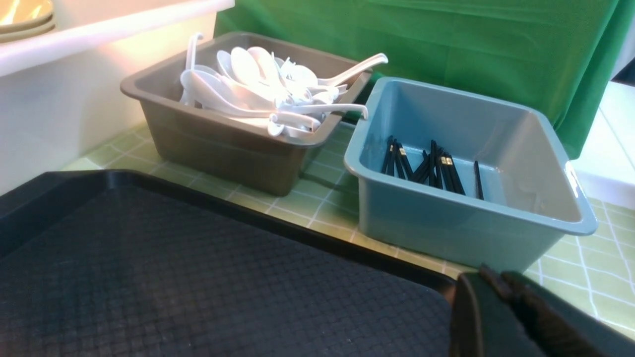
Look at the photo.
### camera to the surface at x=116, y=215 distance pls
About 43.8 cm.

### camera to the surface at x=38, y=297 distance pls
About 34.6 cm.

### camera to the surface at x=565, y=160 distance pls
About 49.0 cm.

### camera to the surface at x=118, y=338 distance pls
About 32.6 cm.

### camera to the surface at x=470, y=223 distance pls
About 41.2 cm.

### camera to the surface at x=163, y=292 distance pls
About 36.8 cm.

### How far are the surface at x=116, y=215 and the surface at x=118, y=338 from each other?
About 14.9 cm.

